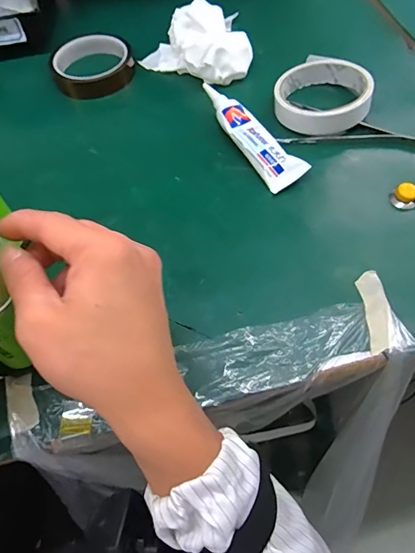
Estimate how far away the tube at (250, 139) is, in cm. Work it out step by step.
Edge pixels: (202, 84), (304, 174)
Real size ≈ 12.7 cm
Size in the image = √((304 - 202)² + (174 - 84)²) = 136 px
Focal length ≈ 400 px
Distance from the camera = focal length × real size / size in the image = 400 × 12.7 / 136 = 37.4 cm
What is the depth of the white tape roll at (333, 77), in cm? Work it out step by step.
Edge pixels: (273, 95), (373, 95)
Real size ≈ 9.6 cm
Size in the image = 373 - 273 = 100 px
Distance from the camera = focal length × real size / size in the image = 400 × 9.6 / 100 = 38.4 cm
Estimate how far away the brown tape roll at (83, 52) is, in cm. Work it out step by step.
Edge pixels: (50, 65), (134, 65)
Real size ≈ 9.7 cm
Size in the image = 134 - 50 = 84 px
Distance from the camera = focal length × real size / size in the image = 400 × 9.7 / 84 = 46.2 cm
